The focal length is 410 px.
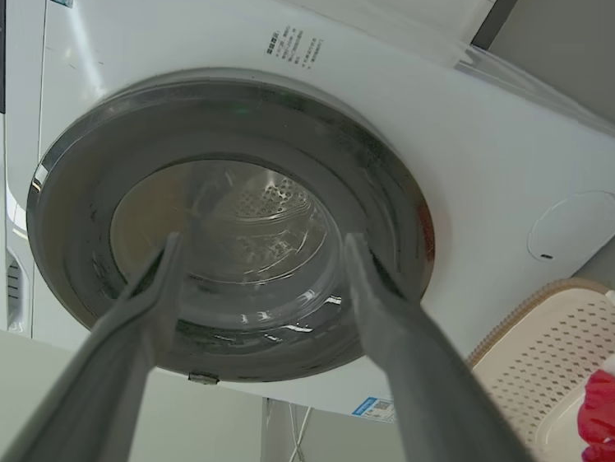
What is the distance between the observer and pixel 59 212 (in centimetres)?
42.2

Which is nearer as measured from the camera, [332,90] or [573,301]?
[332,90]

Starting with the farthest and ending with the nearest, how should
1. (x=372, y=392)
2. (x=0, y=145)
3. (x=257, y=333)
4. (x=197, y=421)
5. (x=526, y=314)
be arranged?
(x=197, y=421) → (x=372, y=392) → (x=257, y=333) → (x=526, y=314) → (x=0, y=145)

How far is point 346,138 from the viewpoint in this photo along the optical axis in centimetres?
38.6

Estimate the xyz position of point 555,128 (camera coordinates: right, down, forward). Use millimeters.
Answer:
(260, -109, 453)

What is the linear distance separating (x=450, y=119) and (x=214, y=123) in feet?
0.801

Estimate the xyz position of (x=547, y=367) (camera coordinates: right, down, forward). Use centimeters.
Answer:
(30.4, 17.4, 55.1)

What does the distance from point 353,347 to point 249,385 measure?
22.7 cm

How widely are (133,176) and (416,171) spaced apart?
0.314 m

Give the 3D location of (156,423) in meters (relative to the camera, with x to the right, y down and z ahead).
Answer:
(-0.486, 0.619, 1.259)

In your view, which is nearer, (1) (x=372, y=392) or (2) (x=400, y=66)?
(2) (x=400, y=66)

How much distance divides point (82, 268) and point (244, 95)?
0.324 m

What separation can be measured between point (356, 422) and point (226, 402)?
56.4cm

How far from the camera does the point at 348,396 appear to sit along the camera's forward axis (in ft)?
2.457

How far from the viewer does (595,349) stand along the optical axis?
1.733ft

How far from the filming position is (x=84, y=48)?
1.188 ft

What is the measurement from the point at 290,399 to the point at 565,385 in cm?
42.8

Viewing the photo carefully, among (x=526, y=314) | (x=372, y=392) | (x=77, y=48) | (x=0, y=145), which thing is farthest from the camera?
(x=372, y=392)

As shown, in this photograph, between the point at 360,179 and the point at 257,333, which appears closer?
the point at 360,179

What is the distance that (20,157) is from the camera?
42.8cm

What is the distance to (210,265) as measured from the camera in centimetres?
59.6

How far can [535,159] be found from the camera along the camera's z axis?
0.473 metres

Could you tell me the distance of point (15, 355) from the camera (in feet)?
3.769
